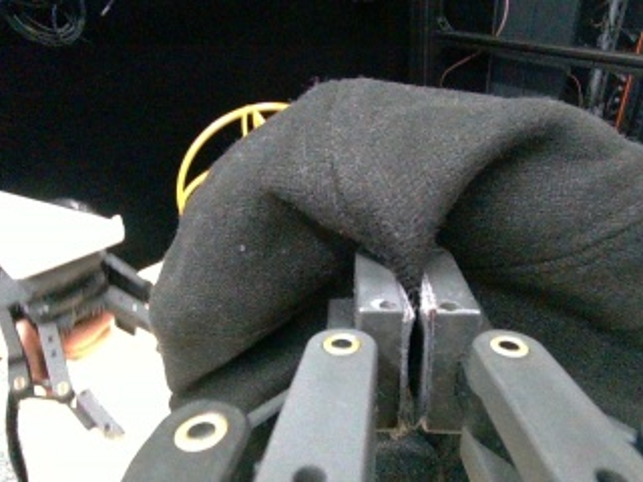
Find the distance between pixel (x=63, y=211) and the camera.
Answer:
About 27.6cm from the camera.
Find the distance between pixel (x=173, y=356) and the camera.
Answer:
About 10.4cm from the camera.
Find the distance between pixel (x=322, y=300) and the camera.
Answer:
About 11.4cm from the camera.
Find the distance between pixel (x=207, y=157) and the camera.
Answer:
About 126.7cm from the camera.
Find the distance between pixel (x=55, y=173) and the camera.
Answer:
About 108.0cm from the camera.
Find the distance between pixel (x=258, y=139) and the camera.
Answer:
About 10.6cm from the camera.
